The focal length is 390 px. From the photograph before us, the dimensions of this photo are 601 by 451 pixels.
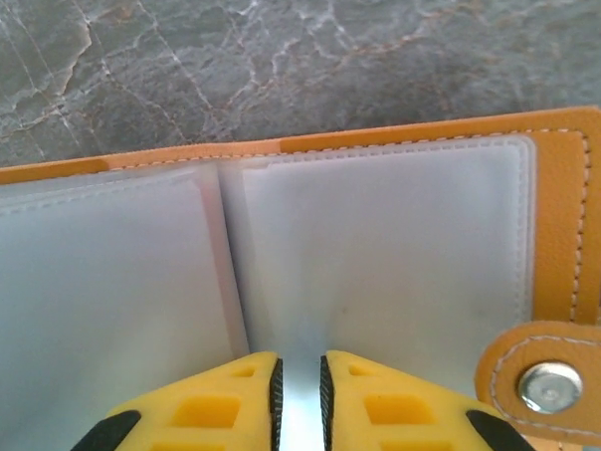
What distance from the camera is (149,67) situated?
90 millimetres

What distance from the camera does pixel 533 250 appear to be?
0.240 ft

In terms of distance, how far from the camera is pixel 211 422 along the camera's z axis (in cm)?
7.1

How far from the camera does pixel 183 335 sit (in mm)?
87

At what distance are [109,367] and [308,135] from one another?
70 mm

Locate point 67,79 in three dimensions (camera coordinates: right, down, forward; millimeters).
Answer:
(-58, -37, 96)

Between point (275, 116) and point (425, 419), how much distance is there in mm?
66

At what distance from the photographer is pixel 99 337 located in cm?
8.8

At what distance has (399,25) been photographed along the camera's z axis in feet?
0.247

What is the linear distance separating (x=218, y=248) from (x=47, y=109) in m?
0.061

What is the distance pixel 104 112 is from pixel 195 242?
0.141 feet

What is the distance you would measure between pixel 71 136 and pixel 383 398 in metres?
0.097

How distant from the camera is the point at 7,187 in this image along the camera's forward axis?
91 mm

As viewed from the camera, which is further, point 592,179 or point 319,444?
point 319,444

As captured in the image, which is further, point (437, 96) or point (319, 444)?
point (319, 444)

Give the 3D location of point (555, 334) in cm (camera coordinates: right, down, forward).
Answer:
(4.5, 1.9, 6.8)

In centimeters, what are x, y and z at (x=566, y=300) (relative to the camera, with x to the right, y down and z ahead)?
(5.1, 1.4, 7.4)

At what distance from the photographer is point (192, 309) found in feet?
0.284

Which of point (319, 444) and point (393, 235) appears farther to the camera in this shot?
point (319, 444)

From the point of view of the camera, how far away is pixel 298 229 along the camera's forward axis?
0.272 feet

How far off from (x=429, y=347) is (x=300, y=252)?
35mm
